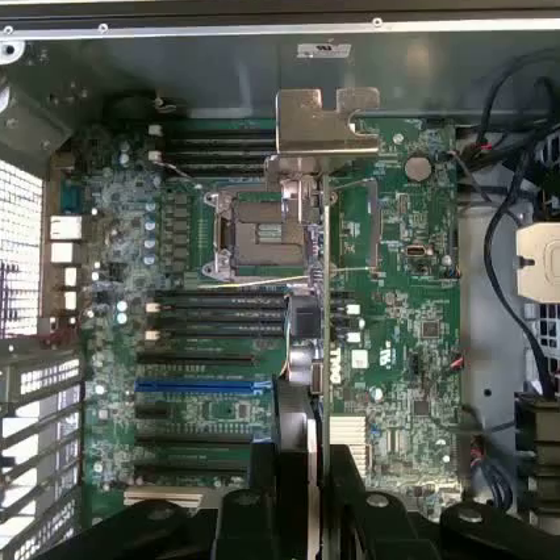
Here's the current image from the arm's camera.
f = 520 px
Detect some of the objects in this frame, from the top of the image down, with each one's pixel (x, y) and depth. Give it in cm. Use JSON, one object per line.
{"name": "black cable", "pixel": [506, 125], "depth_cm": 39.1}
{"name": "black cable", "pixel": [463, 188], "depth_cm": 39.6}
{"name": "green motherboard", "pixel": [187, 263], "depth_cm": 39.8}
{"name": "black cable", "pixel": [543, 373], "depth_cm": 35.4}
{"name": "black cable", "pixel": [483, 467], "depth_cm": 36.8}
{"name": "black cable", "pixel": [496, 473], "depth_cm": 36.0}

